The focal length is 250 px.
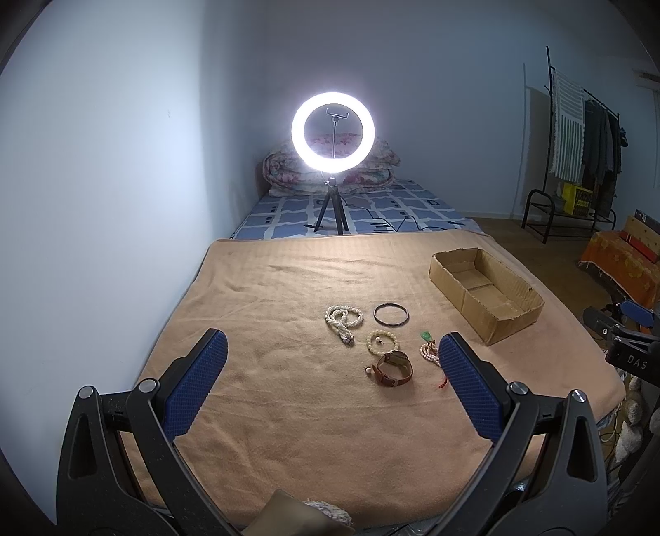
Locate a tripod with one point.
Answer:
(333,132)

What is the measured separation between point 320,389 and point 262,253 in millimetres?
475

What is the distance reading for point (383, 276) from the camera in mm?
617

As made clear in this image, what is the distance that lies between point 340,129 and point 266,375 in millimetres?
1672

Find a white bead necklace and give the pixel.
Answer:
(343,320)

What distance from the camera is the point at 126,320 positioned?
341 millimetres

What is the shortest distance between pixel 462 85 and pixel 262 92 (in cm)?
149.7

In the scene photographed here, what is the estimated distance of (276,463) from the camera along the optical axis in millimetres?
243

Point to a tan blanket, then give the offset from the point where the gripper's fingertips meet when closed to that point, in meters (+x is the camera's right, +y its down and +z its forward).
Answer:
[289,289], offset (-0.094, 0.032, 0.448)

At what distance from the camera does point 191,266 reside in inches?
24.34

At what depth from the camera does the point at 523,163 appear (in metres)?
1.733

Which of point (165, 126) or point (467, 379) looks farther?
point (165, 126)

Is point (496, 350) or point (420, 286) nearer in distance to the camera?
point (496, 350)

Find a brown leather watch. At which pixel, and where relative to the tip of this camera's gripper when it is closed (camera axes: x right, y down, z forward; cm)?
(394, 368), offset (10.4, 14.1, 24.7)

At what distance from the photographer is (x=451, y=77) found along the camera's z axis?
1.413 meters

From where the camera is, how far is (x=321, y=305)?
526 millimetres

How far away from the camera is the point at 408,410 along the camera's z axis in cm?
30.7

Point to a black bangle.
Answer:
[391,314]

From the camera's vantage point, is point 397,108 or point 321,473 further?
point 397,108

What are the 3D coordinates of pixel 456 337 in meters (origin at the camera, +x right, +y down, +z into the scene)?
(0.055, 0.034, 0.098)

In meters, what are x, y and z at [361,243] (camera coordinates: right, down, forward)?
(0.096, -0.053, 0.778)

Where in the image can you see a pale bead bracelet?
(382, 342)

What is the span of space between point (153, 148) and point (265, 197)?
3.190ft
